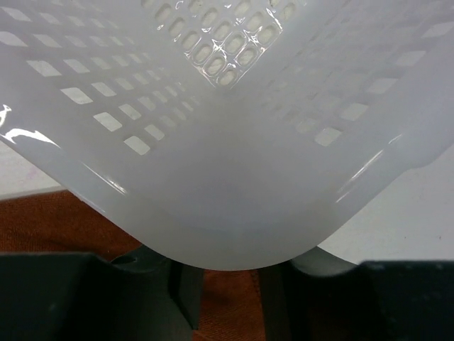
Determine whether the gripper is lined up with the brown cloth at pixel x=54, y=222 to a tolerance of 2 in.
no
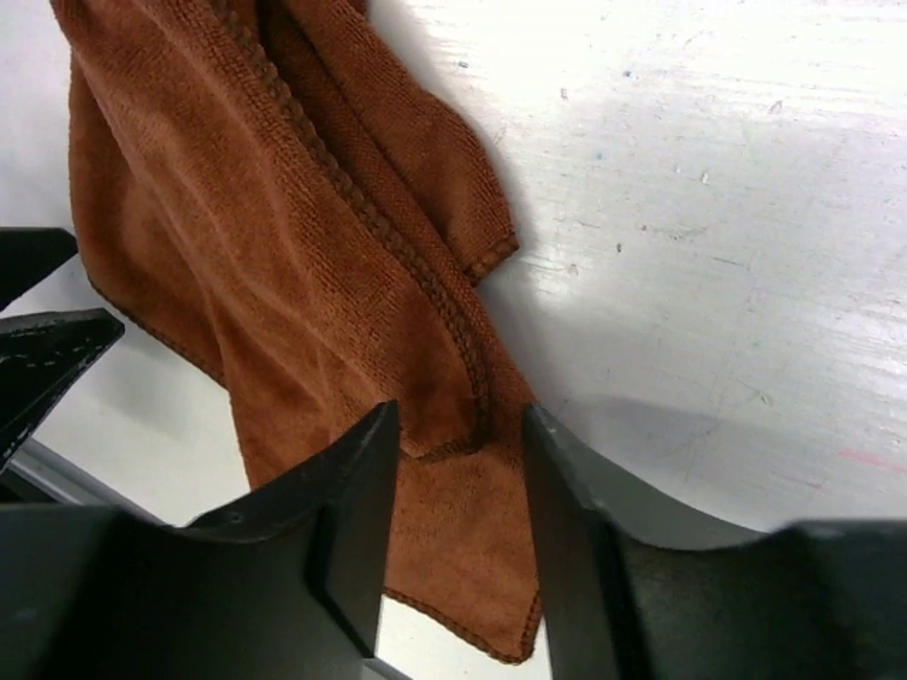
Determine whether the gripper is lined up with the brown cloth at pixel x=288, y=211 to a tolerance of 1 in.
no
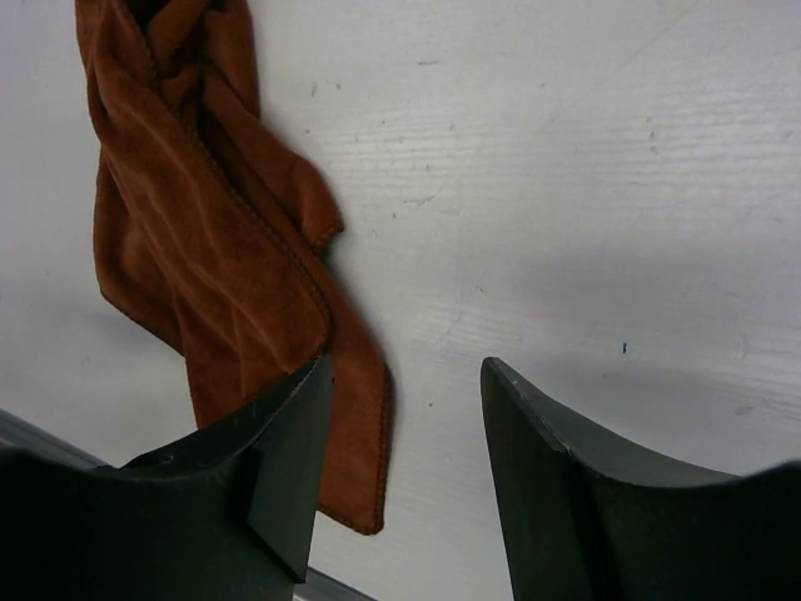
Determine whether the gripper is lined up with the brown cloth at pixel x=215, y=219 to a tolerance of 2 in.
no
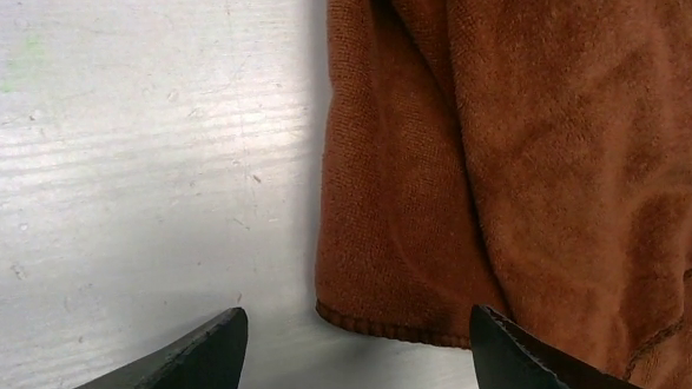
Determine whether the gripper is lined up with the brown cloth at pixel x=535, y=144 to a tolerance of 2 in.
no
